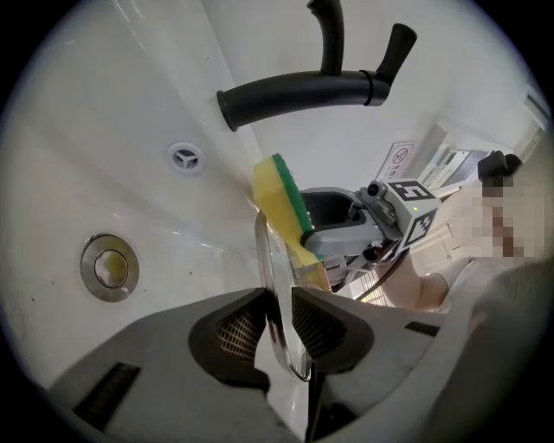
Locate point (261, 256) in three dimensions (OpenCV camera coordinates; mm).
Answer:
(-12, 28, 103)

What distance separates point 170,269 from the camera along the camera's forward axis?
13.8 centimetres

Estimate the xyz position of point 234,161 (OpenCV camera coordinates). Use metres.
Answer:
(-0.044, -0.063, 0.124)

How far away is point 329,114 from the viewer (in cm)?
19.8

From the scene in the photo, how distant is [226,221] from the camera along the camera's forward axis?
0.186m

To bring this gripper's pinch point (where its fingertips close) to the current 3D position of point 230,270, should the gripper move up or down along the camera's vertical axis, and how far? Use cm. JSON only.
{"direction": "down", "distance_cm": 5.0}

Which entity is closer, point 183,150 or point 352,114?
point 183,150

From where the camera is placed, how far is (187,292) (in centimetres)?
15.2

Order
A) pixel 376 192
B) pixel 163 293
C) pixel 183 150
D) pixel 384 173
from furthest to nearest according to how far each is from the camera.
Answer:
pixel 384 173 → pixel 376 192 → pixel 163 293 → pixel 183 150

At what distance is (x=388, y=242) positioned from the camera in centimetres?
12.8

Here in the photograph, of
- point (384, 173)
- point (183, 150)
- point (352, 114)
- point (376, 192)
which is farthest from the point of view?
point (384, 173)

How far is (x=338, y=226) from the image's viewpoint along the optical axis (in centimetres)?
12.7

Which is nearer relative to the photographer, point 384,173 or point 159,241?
point 159,241

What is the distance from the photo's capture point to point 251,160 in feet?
0.590

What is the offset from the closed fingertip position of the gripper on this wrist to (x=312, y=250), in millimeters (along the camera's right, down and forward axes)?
(27, -26, 14)

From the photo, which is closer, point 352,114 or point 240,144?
point 240,144

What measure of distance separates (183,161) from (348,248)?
0.177 metres

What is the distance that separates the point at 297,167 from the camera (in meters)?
0.303

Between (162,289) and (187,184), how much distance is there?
12.9 cm

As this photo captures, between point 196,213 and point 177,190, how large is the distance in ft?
0.146

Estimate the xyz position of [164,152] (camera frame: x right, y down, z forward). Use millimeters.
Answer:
(-87, -54, 76)

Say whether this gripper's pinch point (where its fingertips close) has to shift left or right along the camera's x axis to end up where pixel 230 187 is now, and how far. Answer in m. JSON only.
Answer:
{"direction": "left", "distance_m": 0.059}

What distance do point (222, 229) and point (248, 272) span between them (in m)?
0.172

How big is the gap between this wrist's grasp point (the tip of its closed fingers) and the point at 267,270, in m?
0.025

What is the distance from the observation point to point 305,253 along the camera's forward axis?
139 mm

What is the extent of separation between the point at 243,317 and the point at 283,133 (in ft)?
0.908
